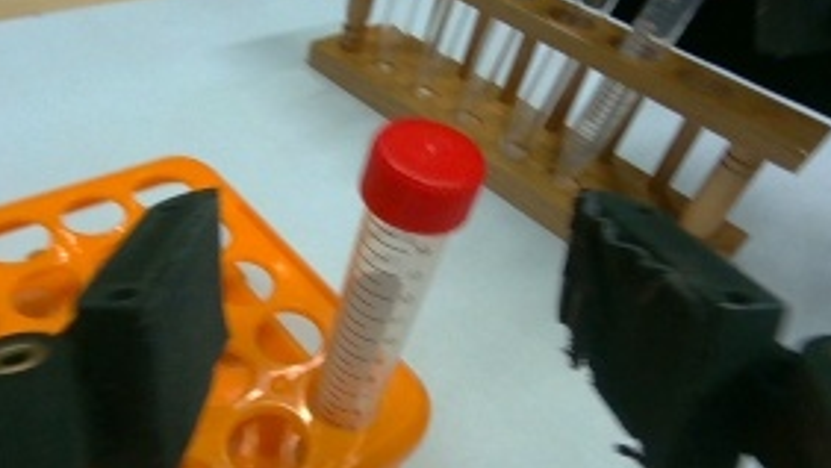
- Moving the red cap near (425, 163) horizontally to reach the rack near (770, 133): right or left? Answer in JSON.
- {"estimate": "right"}
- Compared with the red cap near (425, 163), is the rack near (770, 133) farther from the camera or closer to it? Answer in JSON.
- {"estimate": "farther"}
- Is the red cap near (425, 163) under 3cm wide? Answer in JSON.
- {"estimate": true}
